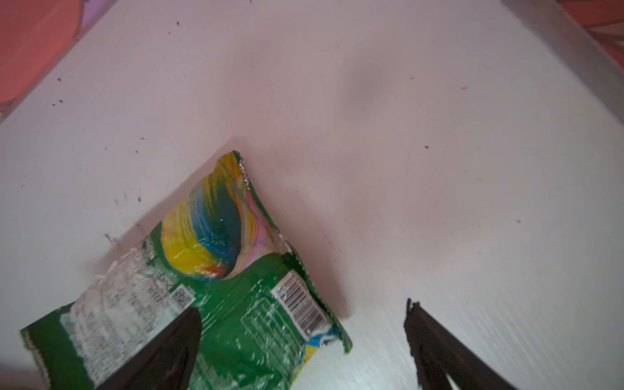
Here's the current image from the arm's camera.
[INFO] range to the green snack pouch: 124 millimeters.
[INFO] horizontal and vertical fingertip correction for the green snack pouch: 49 millimeters to the left and 1 millimeter up.
